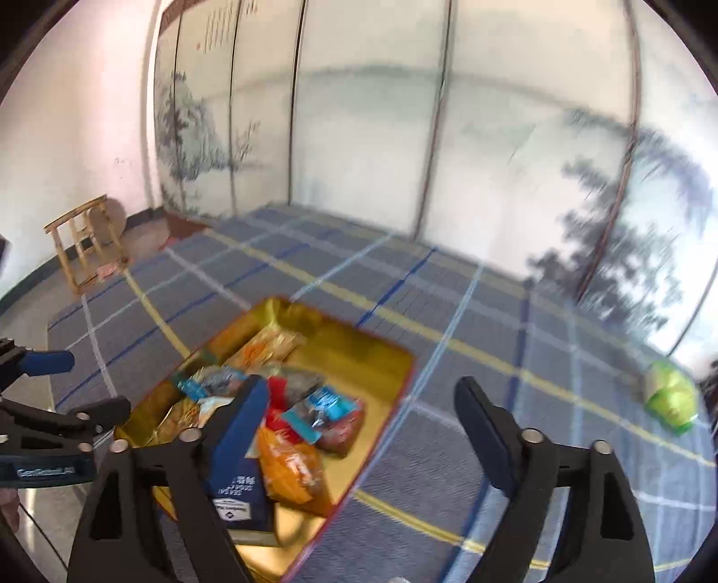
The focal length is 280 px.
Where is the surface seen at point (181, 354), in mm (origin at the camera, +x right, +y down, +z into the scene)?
(-211, 59, 273)

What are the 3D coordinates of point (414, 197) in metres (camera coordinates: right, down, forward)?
(0.150, -0.295, 0.717)

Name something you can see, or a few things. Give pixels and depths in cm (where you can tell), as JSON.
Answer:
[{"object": "cracker box", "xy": [234, 489]}, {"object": "gold tin tray", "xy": [359, 354], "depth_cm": 29.2}, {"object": "orange packet", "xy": [292, 466], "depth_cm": 15.5}, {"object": "blue packet", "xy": [325, 406], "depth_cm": 19.8}, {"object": "green snack bag", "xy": [668, 397]}]

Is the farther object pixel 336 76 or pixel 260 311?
pixel 336 76

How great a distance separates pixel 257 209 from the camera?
68.3cm

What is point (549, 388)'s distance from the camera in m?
0.281

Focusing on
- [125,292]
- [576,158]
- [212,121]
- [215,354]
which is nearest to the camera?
[215,354]

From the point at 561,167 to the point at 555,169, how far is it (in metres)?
0.016

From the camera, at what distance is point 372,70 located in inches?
22.22

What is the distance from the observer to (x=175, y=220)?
158.4 cm

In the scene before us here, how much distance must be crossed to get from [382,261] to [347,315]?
0.169 meters

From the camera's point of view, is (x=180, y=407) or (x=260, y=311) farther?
(x=260, y=311)

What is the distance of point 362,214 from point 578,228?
0.625 meters

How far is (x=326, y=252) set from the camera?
501 millimetres

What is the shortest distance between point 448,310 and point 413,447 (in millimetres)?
225

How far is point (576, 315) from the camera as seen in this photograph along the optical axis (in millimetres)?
424

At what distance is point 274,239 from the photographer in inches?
21.05

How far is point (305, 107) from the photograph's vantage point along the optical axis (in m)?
0.725
